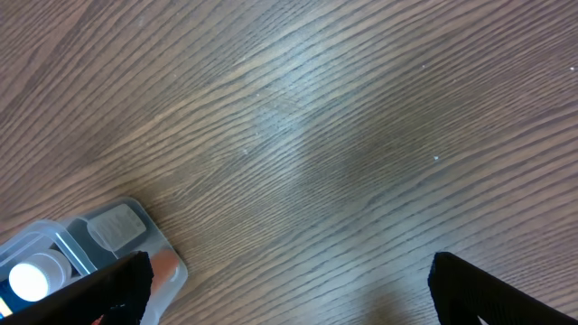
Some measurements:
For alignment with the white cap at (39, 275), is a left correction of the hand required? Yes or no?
Yes.
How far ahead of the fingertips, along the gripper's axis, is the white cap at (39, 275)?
3.1 in.
